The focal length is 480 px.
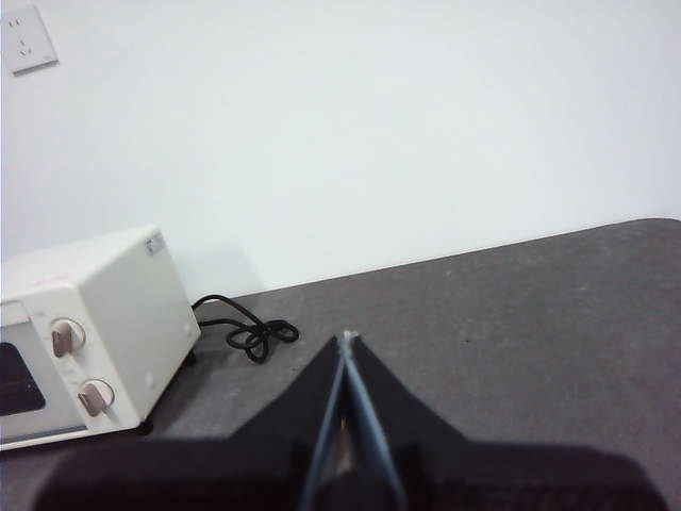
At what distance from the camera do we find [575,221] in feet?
2.67

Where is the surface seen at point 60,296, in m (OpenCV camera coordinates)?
(-0.281, 0.042, 0.470)

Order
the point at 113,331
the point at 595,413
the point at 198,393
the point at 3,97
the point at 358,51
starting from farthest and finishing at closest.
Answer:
the point at 3,97 → the point at 358,51 → the point at 198,393 → the point at 113,331 → the point at 595,413

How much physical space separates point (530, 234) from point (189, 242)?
1.959 ft

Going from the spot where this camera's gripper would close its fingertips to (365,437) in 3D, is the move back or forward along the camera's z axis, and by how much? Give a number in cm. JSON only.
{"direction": "back", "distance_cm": 4.2}

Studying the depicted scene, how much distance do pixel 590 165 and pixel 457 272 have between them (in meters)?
0.27

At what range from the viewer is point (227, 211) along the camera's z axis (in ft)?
2.73

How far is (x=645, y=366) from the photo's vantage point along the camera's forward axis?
18.42 inches

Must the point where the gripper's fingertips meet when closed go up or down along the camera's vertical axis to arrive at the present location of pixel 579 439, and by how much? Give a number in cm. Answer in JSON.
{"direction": "down", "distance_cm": 13.1}

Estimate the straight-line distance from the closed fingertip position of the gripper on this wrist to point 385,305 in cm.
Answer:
59.4

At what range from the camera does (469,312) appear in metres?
0.64

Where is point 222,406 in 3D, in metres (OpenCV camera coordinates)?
(-0.151, 0.182, 0.575)

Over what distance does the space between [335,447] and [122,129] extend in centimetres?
81.2

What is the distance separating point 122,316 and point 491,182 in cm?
58.2

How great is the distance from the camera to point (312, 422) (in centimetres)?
8.4

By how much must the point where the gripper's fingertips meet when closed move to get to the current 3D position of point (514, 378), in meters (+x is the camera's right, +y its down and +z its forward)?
(0.171, 0.103, 0.364)

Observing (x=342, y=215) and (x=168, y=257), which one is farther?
(x=342, y=215)

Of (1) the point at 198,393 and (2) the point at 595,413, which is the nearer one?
(2) the point at 595,413

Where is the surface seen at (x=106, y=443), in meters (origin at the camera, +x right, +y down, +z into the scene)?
(-0.275, 0.216, 0.549)

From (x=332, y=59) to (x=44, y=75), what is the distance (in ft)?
1.50

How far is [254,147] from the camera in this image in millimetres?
790

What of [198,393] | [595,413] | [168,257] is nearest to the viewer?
[595,413]

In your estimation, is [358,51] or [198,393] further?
[358,51]

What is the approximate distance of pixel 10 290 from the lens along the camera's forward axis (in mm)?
492

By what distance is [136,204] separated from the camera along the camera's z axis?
0.84 m

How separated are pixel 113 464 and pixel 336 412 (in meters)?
0.06

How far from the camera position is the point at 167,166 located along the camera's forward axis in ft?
2.65
